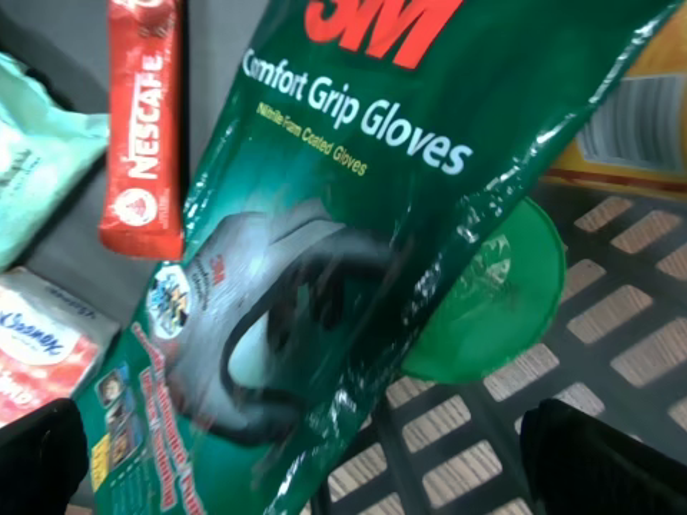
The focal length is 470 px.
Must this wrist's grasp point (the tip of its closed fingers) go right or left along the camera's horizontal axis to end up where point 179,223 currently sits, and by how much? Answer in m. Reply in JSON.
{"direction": "left", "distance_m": 0.061}

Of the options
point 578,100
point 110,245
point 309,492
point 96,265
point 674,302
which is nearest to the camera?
point 578,100

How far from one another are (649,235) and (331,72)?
0.138m

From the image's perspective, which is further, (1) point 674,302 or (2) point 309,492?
(1) point 674,302

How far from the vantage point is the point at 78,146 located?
0.586ft

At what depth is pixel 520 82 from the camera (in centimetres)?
10.6

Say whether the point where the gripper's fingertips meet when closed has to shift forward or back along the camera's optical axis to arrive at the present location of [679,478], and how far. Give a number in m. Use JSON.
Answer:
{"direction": "back", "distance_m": 0.030}

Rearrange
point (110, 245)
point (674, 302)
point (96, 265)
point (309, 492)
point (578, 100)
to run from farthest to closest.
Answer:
1. point (96, 265)
2. point (110, 245)
3. point (674, 302)
4. point (309, 492)
5. point (578, 100)

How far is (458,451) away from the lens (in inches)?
6.63

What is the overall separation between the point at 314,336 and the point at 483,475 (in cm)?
7.9

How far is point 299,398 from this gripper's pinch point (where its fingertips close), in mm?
34

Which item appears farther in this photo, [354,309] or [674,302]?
[674,302]

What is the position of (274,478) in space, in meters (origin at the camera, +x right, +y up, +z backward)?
(-0.019, -0.061, -0.126)

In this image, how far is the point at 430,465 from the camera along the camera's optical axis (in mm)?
170

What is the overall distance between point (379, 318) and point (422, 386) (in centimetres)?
9.5

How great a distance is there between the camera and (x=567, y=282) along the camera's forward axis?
0.642ft

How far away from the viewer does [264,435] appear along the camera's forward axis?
13.3 cm

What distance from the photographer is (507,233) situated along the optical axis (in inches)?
5.62

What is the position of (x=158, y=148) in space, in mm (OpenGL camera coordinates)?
(-74, 44, -180)

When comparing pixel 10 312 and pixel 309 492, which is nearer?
pixel 309 492

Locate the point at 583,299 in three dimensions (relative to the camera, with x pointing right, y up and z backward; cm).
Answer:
(9.2, -1.6, -18.6)

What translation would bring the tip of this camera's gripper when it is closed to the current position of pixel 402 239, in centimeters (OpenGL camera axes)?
(2.2, 3.8, -2.2)

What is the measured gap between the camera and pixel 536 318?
14.8 centimetres

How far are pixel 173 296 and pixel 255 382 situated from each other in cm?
6.8

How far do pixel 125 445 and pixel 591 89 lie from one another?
197 millimetres

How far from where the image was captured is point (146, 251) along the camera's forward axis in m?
0.190

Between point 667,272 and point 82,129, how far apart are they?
22.7cm
